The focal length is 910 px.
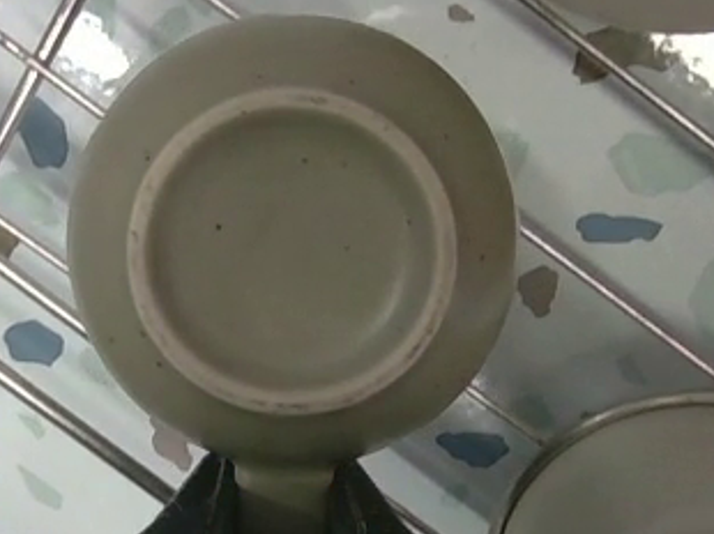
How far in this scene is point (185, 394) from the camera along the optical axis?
0.114 meters

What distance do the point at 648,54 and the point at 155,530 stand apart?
0.432 ft

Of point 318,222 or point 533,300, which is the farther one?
point 533,300

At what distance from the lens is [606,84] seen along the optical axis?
18.4cm

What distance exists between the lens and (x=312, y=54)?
0.113m

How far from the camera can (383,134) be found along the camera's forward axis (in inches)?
4.23

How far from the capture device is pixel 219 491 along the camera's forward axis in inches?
4.70

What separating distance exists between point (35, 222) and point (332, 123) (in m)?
0.124

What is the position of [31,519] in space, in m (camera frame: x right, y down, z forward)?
(-0.088, 0.067, 0.232)

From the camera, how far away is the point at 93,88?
19.9 centimetres

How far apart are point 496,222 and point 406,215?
0.013 m

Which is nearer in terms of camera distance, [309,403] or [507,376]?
[309,403]

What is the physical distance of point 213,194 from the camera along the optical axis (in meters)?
0.109

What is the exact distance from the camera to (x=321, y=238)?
0.366 ft

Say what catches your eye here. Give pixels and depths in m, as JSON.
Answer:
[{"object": "mug", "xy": [293, 240], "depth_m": 0.111}, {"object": "banded cup", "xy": [689, 516], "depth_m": 0.128}]

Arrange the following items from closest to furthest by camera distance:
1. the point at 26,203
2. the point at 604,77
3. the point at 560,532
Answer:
1. the point at 560,532
2. the point at 604,77
3. the point at 26,203

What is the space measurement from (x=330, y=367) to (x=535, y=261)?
0.092m

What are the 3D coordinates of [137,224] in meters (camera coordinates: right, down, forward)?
(-0.026, -0.005, 0.107)
